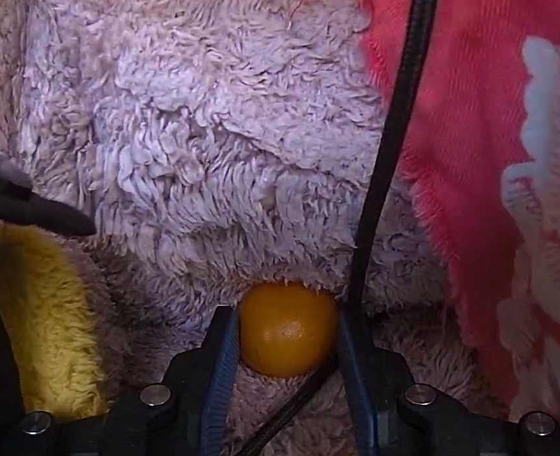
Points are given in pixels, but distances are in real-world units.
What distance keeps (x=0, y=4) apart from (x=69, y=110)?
0.049 meters

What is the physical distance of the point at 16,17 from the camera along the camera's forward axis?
0.299 ft

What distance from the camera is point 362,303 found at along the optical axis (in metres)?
0.129

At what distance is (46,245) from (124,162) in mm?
32

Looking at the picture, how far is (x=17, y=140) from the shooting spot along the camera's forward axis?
0.099 meters

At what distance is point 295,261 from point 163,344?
0.066m

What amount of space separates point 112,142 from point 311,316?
76mm

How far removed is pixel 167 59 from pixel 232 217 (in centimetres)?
4.5

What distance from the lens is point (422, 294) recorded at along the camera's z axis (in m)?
0.128

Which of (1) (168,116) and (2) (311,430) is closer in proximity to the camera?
(1) (168,116)

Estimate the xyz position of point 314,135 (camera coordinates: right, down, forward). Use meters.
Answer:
(0.008, -0.023, 0.098)

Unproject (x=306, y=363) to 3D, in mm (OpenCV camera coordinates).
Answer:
(8, 42, 121)

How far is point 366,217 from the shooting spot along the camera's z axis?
0.332 ft

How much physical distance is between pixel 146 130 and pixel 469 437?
0.100m

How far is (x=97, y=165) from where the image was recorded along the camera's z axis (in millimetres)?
100

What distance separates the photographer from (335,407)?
12.5cm

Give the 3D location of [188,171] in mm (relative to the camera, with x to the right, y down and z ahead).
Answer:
(-23, -14, 100)

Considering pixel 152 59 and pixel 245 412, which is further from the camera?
pixel 245 412

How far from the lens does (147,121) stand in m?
0.095

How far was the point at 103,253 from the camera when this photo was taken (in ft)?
0.380

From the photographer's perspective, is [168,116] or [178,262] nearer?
[168,116]
